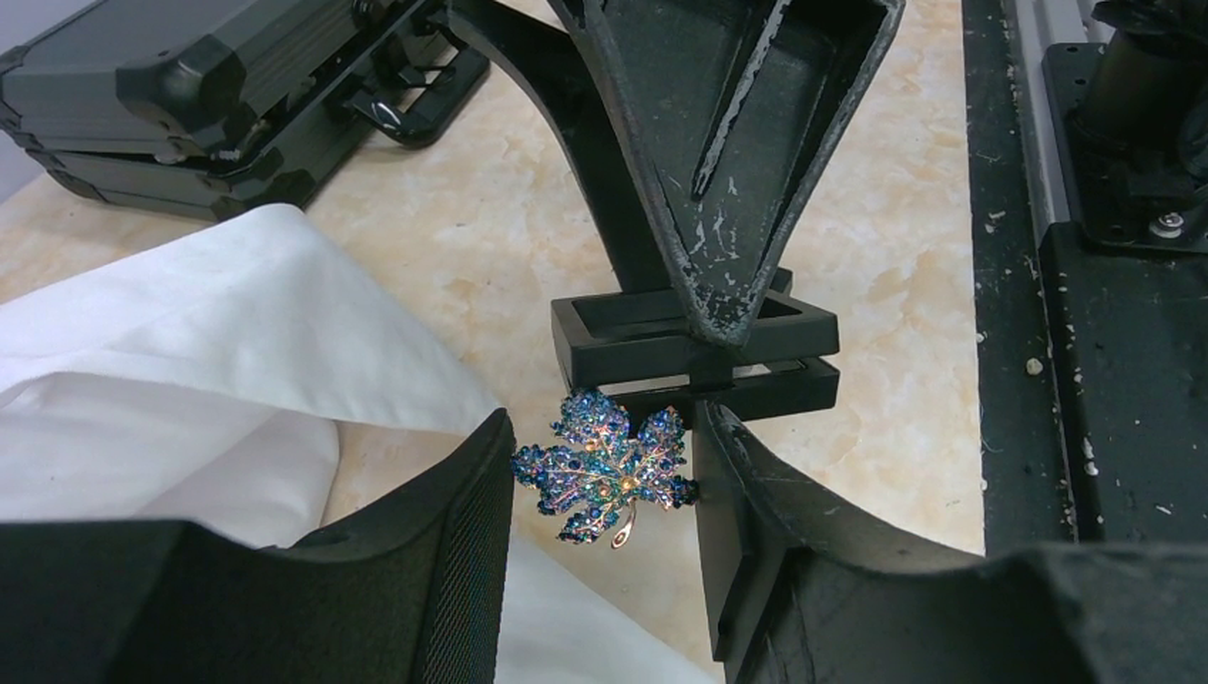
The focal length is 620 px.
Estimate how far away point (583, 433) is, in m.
0.141
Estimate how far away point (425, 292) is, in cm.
36.7
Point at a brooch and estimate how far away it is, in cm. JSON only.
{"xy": [606, 473], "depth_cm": 13.6}
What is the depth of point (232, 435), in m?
0.224
